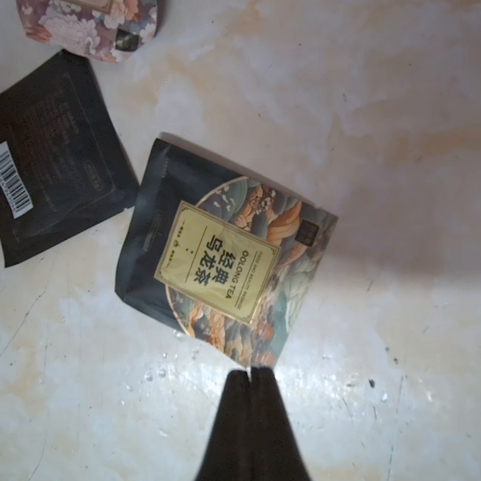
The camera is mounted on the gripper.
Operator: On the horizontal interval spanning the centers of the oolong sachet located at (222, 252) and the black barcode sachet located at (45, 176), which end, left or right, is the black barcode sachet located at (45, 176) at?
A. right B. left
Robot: B. left
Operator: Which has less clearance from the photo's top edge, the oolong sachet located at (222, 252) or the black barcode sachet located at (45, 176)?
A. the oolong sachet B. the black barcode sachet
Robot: B. the black barcode sachet
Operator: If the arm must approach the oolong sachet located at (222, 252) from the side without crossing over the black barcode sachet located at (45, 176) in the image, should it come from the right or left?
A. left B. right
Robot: B. right
